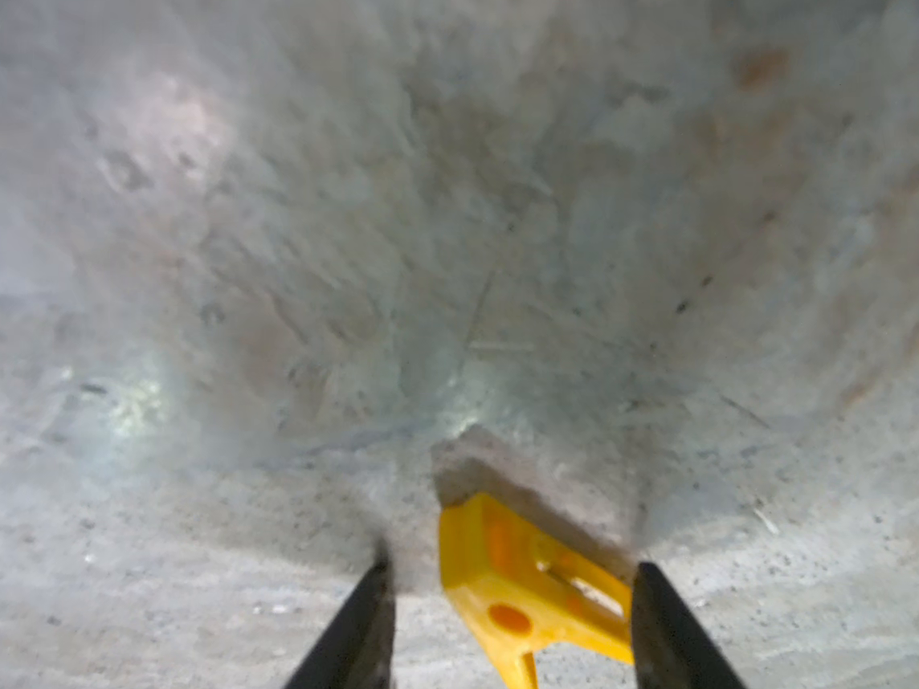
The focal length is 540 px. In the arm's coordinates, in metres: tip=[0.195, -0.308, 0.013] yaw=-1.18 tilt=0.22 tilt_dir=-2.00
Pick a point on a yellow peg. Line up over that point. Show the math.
Yellow peg: at (513, 580)
Spot straight below the gripper: (511, 586)
Error right in the image: about -0.001 m
Error up in the image: about 0.014 m
Image right, in the arm's axes = (cos(yaw), sin(yaw)) = (cos(-1.18), sin(-1.18)) = (0.381, -0.925)
Image up, in the arm's axes = (-sin(yaw), cos(yaw)) = (0.925, 0.381)
Move = error right * image right + error up * image up = -0.001 * (0.381, -0.925) + 0.014 * (0.925, 0.381) = (0.013, 0.006) m
Goal = tip + move = (0.195, -0.308) + (0.013, 0.006) = (0.208, -0.302) m
Distance to move = sqrt(0.013^2 + 0.006^2) = 0.014 m
Lined up to begin with (within 0.02 m)? 0.014 < 0.02, so yes
